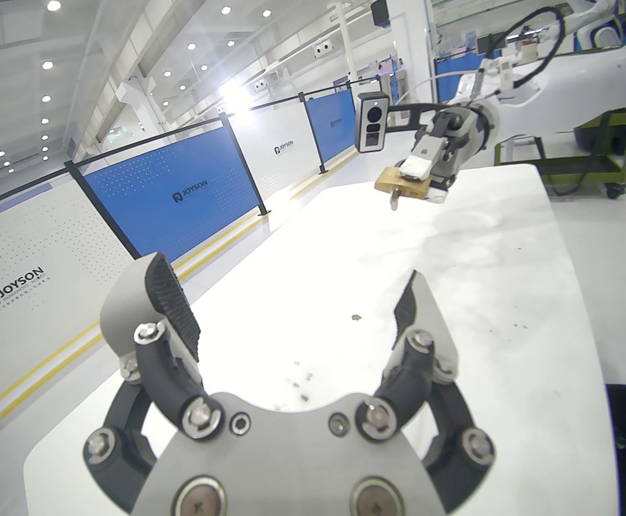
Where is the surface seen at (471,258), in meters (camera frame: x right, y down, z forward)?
(0.268, -0.003, 0.348)

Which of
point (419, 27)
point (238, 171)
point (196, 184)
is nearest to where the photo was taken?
point (196, 184)

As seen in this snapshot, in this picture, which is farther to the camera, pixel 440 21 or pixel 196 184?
pixel 440 21

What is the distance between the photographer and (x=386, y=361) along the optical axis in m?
0.259

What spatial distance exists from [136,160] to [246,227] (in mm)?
1125

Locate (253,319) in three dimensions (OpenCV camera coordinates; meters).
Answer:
(-0.072, 0.099, 0.394)

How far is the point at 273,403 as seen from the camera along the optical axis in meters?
0.259

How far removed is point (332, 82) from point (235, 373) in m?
6.426

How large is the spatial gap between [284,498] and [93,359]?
202.4 centimetres

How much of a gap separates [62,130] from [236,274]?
6.497m

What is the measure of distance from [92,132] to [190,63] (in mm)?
2476

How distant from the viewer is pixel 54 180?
1.490 meters

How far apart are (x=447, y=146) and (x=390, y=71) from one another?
5.802m

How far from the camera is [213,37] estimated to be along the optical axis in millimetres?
4290

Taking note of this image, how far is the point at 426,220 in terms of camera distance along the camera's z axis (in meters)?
0.475

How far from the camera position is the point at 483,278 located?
1.014ft

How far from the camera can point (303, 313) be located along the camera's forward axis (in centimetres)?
36.7

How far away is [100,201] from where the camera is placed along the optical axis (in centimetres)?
165.8

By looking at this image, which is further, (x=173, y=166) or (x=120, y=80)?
(x=120, y=80)

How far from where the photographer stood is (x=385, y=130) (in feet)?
0.960

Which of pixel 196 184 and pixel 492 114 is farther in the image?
pixel 196 184

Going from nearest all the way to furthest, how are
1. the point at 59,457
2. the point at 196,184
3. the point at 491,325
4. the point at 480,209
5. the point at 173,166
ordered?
the point at 491,325 < the point at 59,457 < the point at 480,209 < the point at 173,166 < the point at 196,184

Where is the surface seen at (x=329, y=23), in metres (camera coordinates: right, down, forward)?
(0.701, -5.021, 4.631)
